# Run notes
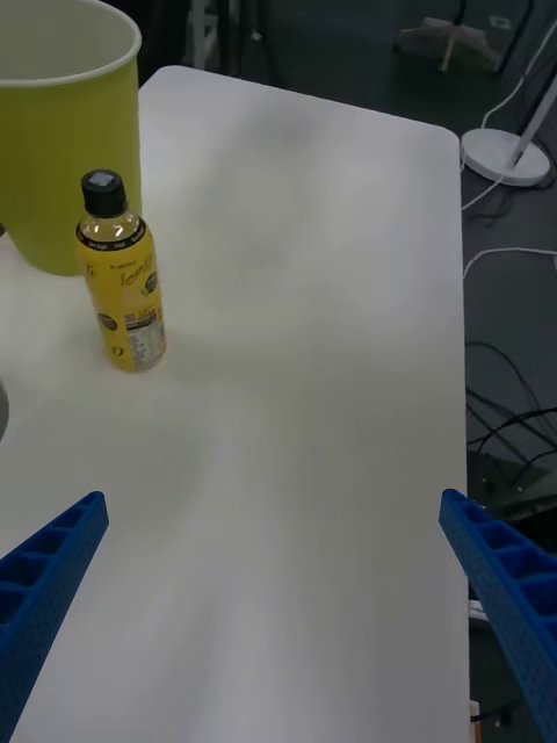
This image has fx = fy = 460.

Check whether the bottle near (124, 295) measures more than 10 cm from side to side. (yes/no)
no

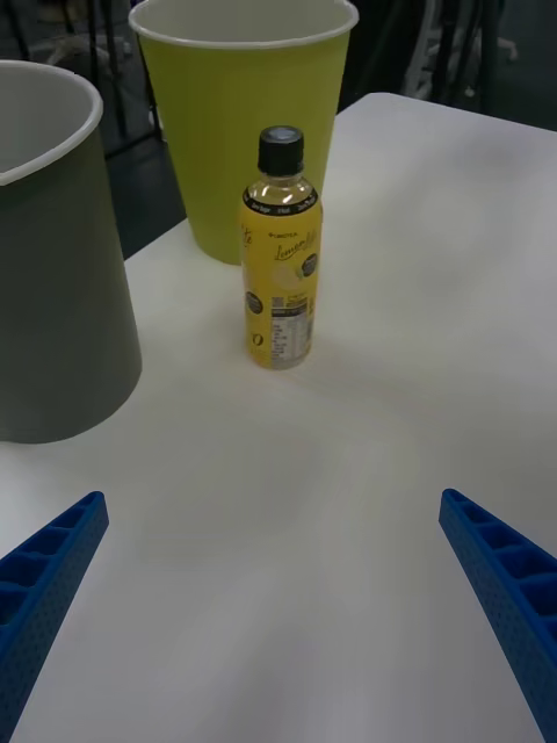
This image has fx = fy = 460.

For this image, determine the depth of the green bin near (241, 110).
approximately 39.2 cm

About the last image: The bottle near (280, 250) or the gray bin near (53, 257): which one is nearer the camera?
the gray bin

